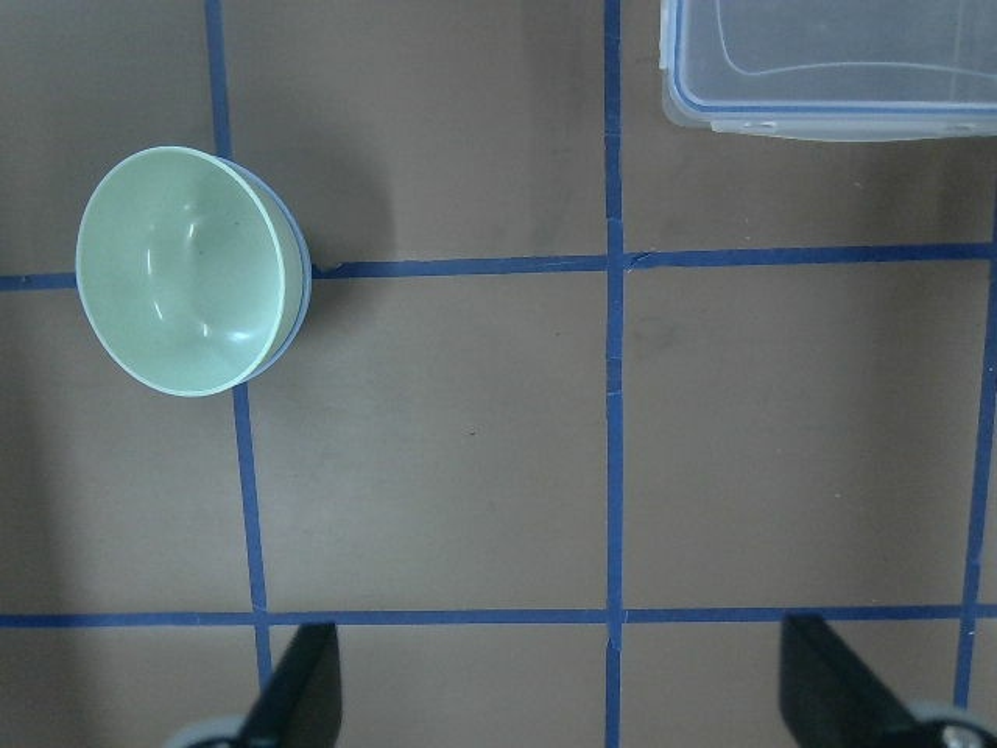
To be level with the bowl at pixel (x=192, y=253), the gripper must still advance 31.1 cm.
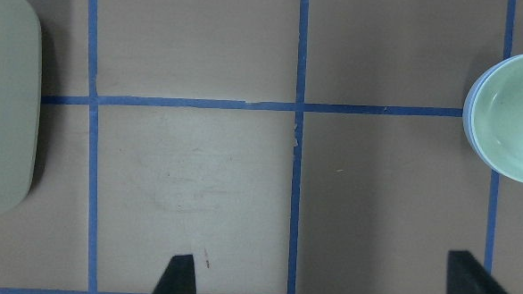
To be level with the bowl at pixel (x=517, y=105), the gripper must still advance 33.0 cm.
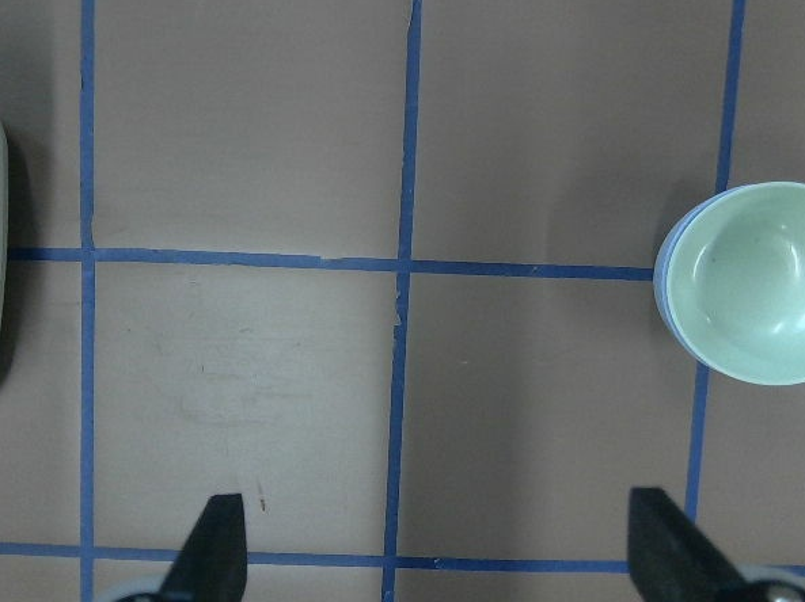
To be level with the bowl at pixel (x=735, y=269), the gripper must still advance 32.7 cm.
